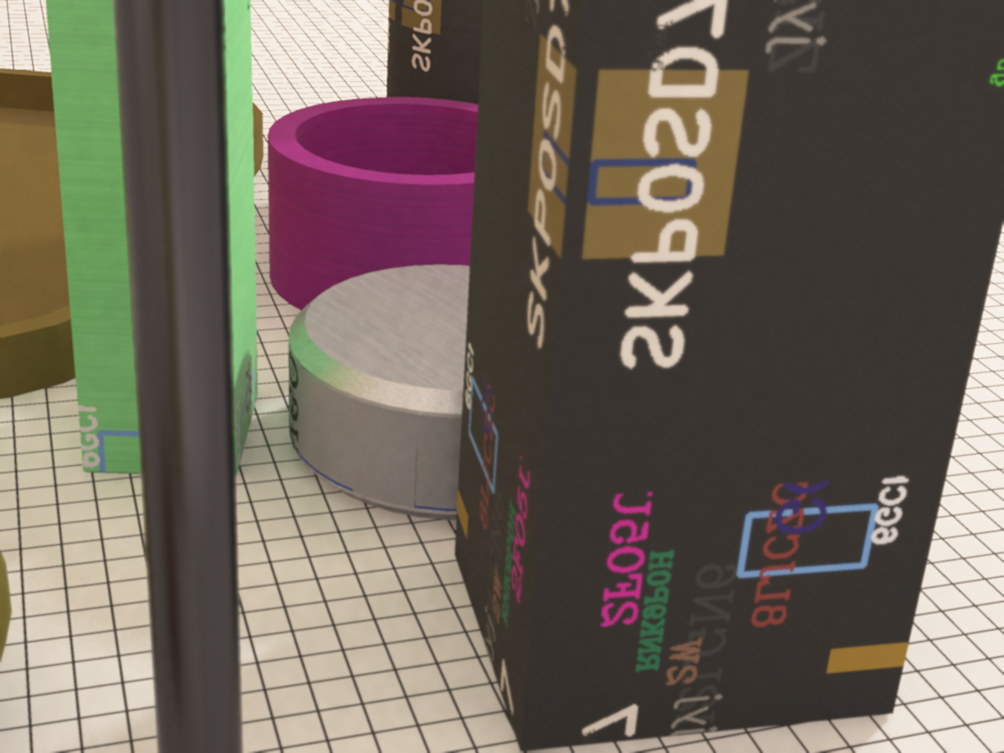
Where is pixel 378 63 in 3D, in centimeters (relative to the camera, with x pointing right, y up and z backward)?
(-6.3, 15.9, -73.4)

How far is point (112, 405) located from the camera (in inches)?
13.76

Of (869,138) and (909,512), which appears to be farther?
(909,512)

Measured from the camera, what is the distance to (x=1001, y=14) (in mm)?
228

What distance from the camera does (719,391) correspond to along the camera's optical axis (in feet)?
0.813

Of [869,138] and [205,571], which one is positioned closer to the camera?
[205,571]

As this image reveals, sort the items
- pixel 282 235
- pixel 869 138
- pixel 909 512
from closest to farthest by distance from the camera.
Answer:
pixel 869 138 → pixel 909 512 → pixel 282 235

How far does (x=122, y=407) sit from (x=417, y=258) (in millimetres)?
114

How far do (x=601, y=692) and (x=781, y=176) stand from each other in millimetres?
103

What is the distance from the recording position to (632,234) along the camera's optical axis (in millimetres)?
231

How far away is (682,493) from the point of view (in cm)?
25.6

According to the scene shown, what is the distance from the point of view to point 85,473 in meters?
0.358

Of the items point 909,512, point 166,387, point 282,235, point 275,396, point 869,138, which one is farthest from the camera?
point 282,235

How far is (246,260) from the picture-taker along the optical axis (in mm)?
362

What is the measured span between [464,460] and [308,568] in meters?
0.045

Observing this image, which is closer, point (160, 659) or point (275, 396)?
point (160, 659)

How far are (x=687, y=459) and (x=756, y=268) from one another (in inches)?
1.44

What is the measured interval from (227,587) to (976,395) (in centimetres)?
29.8

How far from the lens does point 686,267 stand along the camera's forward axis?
236 mm

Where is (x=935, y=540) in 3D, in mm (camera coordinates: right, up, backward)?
(106, -40, -353)

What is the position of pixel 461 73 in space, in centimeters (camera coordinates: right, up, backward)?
(-1.4, 10.6, -50.5)

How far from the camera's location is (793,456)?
0.257m
